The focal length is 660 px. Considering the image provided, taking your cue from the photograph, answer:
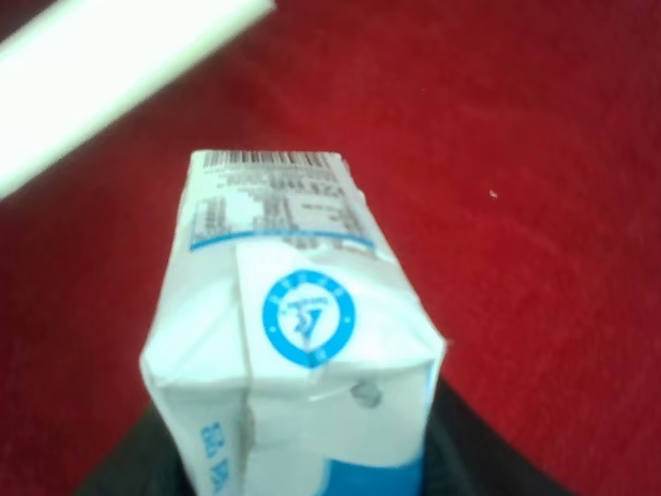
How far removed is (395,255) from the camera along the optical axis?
1.052 feet

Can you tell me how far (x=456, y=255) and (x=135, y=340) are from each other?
16.2 cm

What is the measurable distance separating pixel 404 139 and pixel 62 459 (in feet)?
0.74

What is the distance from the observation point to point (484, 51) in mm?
313

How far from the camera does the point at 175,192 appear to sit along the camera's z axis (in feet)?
1.03

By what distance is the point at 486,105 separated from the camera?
316 millimetres

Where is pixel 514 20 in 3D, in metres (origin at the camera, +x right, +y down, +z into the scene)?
(0.087, -0.107, 0.312)

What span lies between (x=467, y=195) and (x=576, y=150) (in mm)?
56

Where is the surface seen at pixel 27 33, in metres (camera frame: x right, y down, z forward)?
(-0.133, -0.094, 0.293)

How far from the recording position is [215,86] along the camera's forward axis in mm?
311

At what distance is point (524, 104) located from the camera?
0.32 metres

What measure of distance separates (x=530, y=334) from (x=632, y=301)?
0.05 m

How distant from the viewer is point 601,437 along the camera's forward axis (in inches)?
13.03

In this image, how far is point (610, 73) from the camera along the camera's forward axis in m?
0.32

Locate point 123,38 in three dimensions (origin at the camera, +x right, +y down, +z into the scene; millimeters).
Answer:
(-88, -90, 286)

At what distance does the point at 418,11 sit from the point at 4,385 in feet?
0.87

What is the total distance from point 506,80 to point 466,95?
0.02m

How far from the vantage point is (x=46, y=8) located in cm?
30.0
